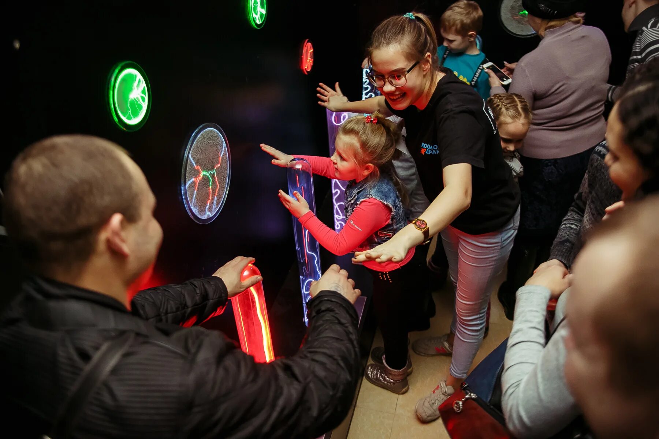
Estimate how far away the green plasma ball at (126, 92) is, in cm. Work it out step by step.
Opposite edges: (129, 61), (129, 131)
Actual size ~ 19.3 cm
Apparent size = 131 - 61 = 70 px
Focal length ~ 440 px
Distance = focal length * actual size / apparent size = 440 * 19.3 / 70 = 121.3 cm
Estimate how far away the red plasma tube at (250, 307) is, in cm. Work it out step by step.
Opposite edges: (248, 264), (266, 362)
Actual size ~ 39.4 cm
Apparent size = sqrt((266 - 248)**2 + (362 - 264)**2) = 100 px
Distance = focal length * actual size / apparent size = 440 * 39.4 / 100 = 173.4 cm
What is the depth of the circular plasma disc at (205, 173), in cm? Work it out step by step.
Opposite edges: (209, 122), (202, 224)
Actual size ~ 38.9 cm
Apparent size = sqrt((209 - 202)**2 + (224 - 122)**2) = 102 px
Distance = focal length * actual size / apparent size = 440 * 38.9 / 102 = 167.8 cm
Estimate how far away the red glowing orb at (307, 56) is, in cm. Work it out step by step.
Opposite edges: (309, 40), (304, 74)
Actual size ~ 20.9 cm
Apparent size = sqrt((309 - 304)**2 + (74 - 40)**2) = 34 px
Distance = focal length * actual size / apparent size = 440 * 20.9 / 34 = 270.5 cm
